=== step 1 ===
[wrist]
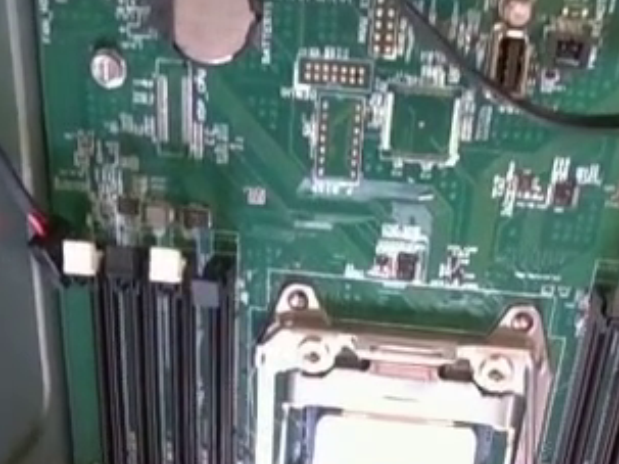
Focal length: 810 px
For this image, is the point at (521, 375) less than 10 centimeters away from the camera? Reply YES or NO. NO.
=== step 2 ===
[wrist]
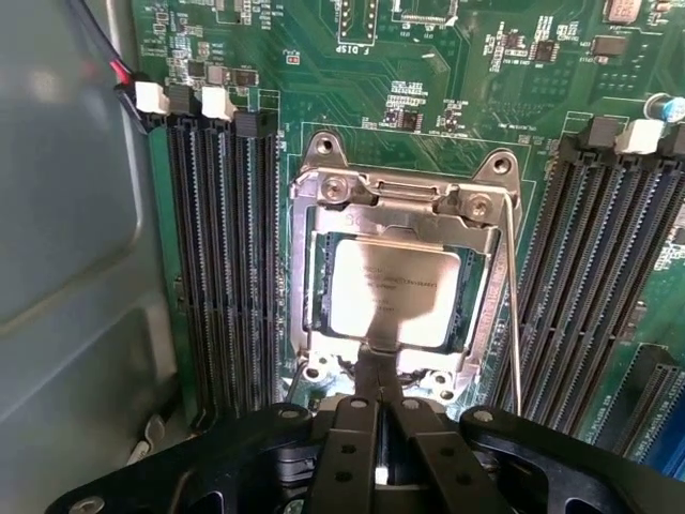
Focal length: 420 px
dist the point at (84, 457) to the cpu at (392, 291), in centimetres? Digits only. 12.3
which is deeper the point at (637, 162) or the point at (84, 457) point at (84, 457)
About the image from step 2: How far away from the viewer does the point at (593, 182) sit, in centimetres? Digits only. 12.6
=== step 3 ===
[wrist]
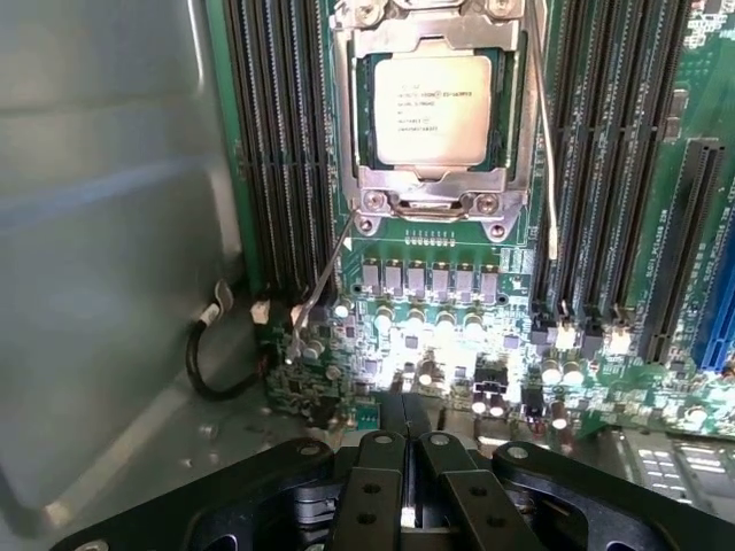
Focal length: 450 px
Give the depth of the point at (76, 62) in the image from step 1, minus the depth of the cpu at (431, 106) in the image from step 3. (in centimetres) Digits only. 2.6
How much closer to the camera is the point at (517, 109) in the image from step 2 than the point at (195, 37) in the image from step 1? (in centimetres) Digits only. 5.9
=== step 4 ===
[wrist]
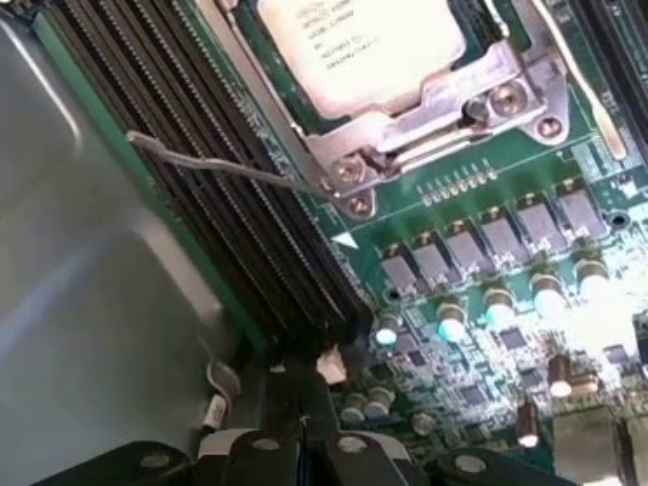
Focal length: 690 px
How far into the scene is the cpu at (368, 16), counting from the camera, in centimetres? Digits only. 16.9
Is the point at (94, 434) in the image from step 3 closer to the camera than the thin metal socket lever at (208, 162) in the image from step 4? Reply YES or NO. YES.
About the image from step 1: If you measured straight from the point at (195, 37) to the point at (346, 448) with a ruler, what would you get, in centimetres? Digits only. 10.8
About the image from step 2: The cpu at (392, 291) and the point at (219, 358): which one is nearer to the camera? cpu at (392, 291)
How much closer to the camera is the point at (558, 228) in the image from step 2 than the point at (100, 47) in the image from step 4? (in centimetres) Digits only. 6.1
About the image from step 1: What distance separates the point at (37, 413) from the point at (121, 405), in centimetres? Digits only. 2.2
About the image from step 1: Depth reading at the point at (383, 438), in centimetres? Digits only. 20.7
